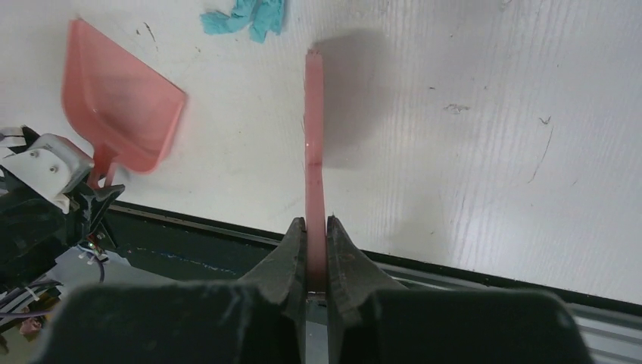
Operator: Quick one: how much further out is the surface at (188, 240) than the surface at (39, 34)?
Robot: 12.2 cm
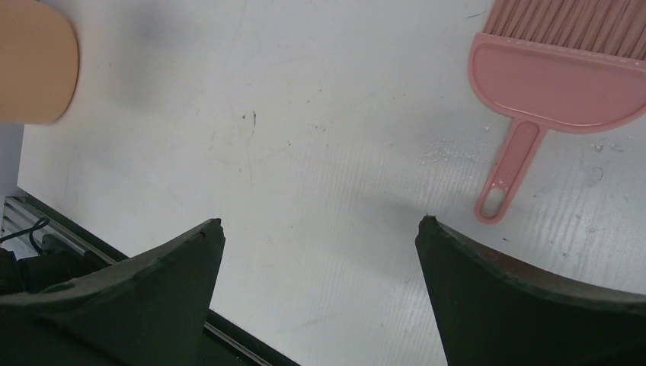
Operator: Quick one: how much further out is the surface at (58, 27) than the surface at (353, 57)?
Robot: 22.3 cm
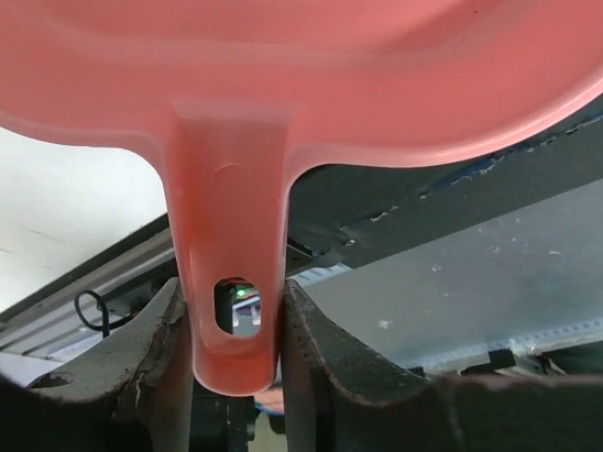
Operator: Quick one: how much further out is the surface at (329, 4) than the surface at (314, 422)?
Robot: 3.9 cm
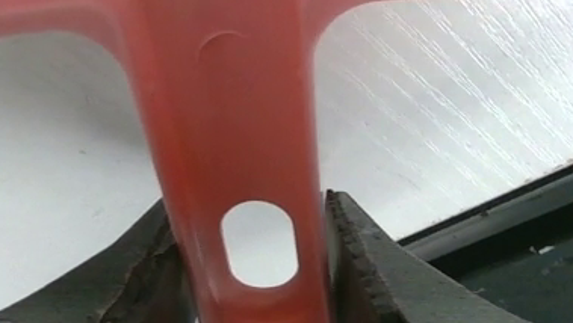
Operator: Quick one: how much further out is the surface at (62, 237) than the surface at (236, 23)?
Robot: 9.4 cm
